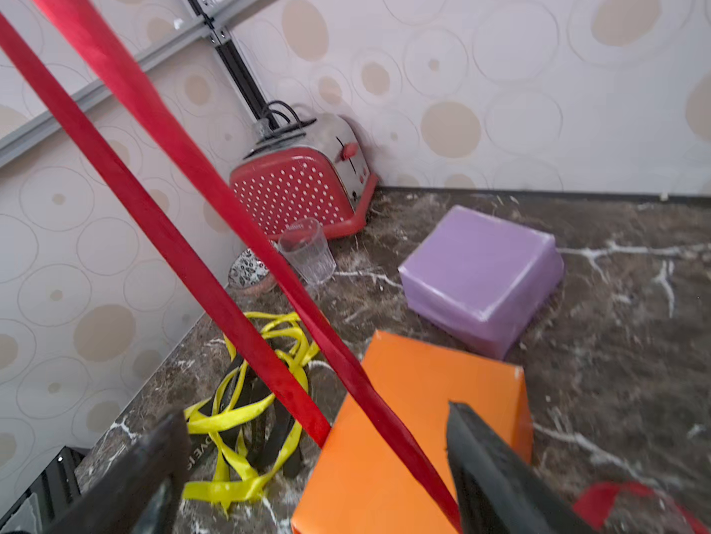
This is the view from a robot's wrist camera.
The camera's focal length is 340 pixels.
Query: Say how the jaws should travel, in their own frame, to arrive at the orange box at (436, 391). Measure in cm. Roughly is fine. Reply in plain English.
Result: The TCP reaches the orange box at (436, 391) after a tool-frame translation of 10 centimetres to the right, 15 centimetres down and 14 centimetres forward.
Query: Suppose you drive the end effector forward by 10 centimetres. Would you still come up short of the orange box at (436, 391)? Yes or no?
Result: Yes
